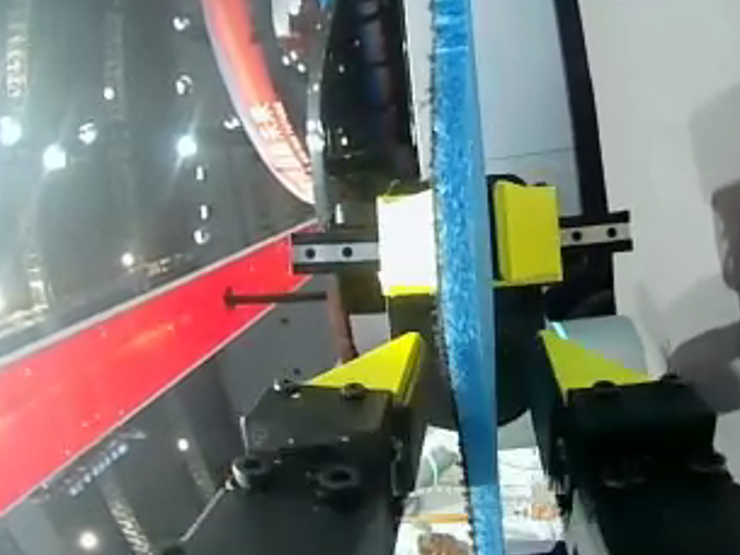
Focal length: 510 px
What's the depth to the surface at [522, 64]?
2.27 m
Is the camera more than 5.8 m away from the surface at [549, 115]? True or false?
false
Given the surface at [399, 83] and the surface at [149, 253], return the one farther from the camera.
the surface at [149, 253]
Camera distance of the surface at [219, 330]?
6.07 m
How far off is the surface at [100, 284] from whoever took this picture?
5.04 m
please estimate depth for the surface at [702, 27]
0.36 m
